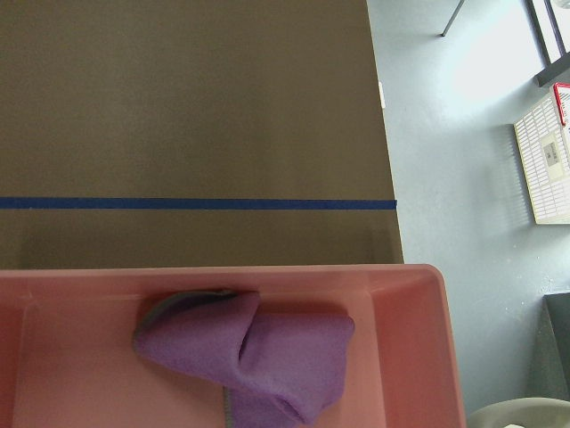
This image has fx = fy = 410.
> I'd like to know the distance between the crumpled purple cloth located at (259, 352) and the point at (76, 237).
About 183 millimeters
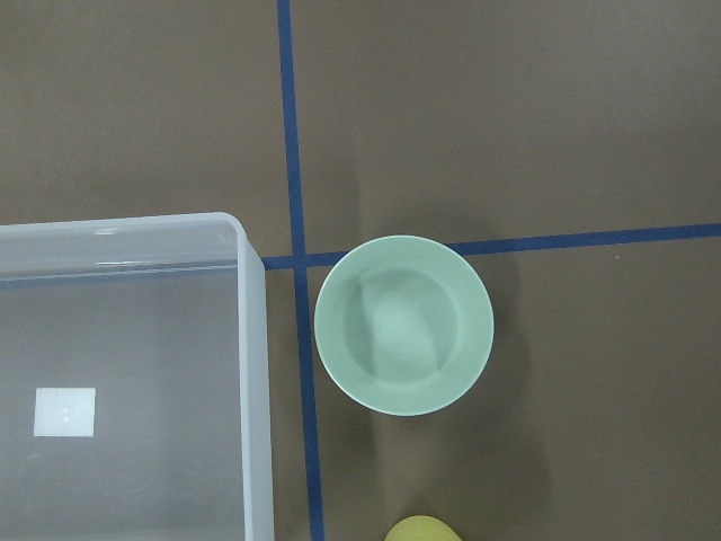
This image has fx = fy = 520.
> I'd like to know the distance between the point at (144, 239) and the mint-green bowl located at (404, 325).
About 190 millimeters
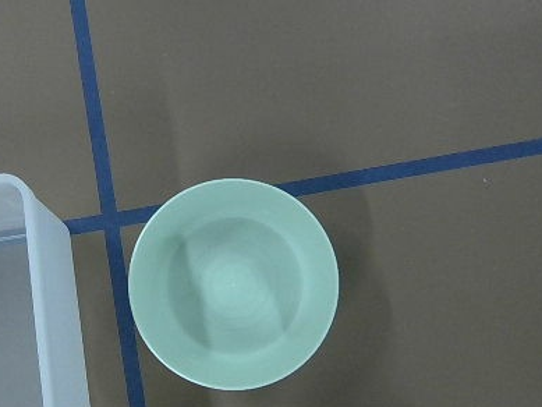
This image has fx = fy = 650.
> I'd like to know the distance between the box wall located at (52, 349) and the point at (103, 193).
About 126 millimeters
